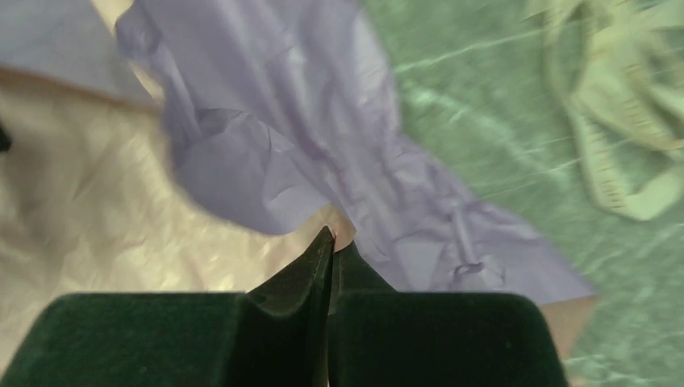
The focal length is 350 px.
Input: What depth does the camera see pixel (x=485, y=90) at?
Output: 292 mm.
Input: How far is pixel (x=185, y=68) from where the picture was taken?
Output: 247 mm.
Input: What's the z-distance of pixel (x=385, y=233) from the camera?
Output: 271 mm.
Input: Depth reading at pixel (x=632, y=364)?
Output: 320 mm.
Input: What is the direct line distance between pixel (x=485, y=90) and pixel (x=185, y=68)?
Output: 236 mm.
